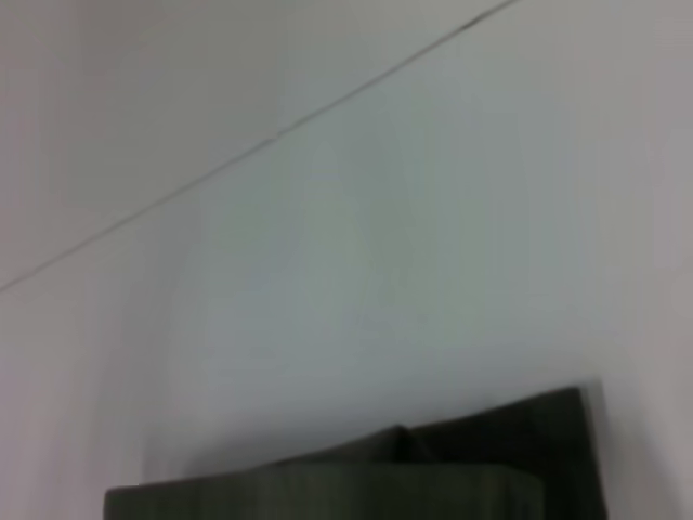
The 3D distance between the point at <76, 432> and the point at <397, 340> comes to 276 millimetres.
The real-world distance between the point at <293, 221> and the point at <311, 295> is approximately 49 millimetres.
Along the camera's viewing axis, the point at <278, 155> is 392 millimetres out.
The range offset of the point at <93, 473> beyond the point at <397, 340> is 130 millimetres.
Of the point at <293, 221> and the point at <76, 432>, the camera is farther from the point at <76, 432>.
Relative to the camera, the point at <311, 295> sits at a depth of 341 millimetres.
